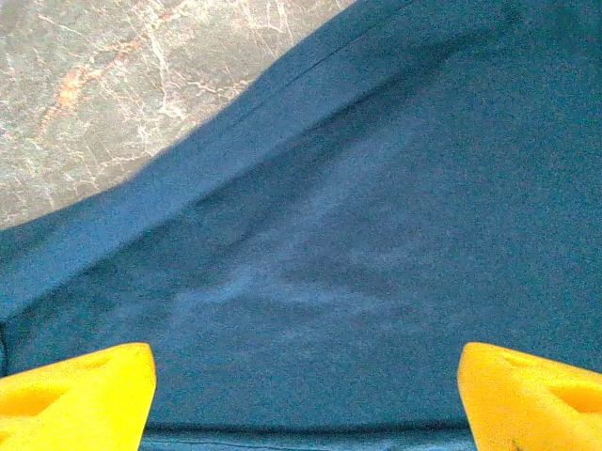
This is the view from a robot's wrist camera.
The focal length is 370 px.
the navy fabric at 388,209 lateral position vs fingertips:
Right: 3.9 cm.
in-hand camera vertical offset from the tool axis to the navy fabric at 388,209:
Up: 0.2 cm.
